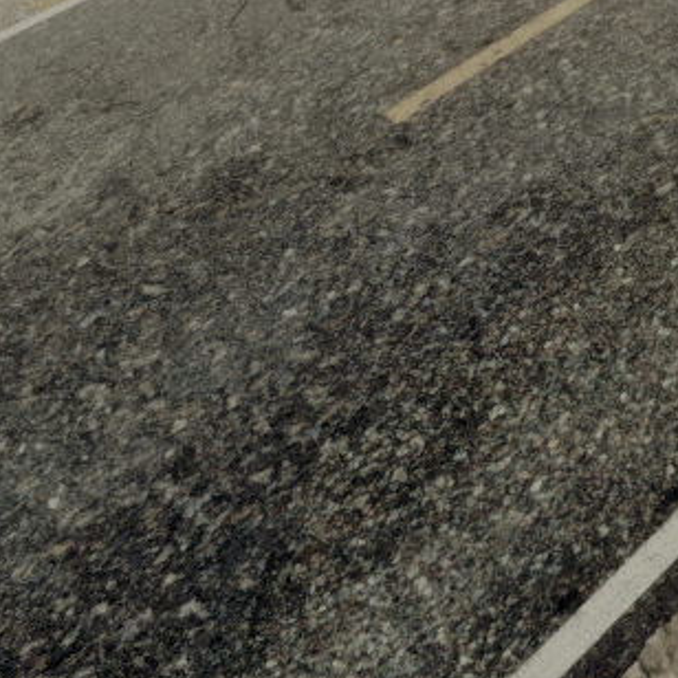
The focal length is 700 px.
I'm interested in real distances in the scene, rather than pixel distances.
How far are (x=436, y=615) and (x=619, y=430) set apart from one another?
1493mm

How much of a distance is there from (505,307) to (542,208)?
0.85 meters

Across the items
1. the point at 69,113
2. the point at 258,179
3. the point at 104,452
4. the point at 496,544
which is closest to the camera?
the point at 496,544

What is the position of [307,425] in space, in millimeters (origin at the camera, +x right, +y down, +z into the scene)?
(-161, 510, 4715)

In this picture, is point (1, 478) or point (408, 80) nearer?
point (1, 478)

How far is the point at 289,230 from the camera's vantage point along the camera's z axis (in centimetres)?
536

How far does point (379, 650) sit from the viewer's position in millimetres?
4151

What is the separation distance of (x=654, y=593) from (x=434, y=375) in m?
1.79

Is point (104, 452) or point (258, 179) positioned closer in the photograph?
point (104, 452)

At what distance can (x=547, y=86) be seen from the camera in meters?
5.39

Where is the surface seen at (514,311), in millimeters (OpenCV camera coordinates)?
(1199, -197, 4694)

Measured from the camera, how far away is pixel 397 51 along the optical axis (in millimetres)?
5923

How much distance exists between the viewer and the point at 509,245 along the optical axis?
16.0 feet

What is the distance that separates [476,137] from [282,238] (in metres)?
1.70

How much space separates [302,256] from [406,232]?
30.3 inches

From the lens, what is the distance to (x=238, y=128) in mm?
5917

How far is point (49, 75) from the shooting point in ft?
22.3

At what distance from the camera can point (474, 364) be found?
15.2ft

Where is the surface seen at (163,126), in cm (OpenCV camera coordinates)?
(-144, -183, 612)

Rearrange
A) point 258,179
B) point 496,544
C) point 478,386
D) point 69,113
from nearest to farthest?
point 496,544
point 478,386
point 258,179
point 69,113

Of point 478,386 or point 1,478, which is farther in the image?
point 1,478

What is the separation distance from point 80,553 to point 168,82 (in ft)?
12.7

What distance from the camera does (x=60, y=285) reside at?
5.60 meters
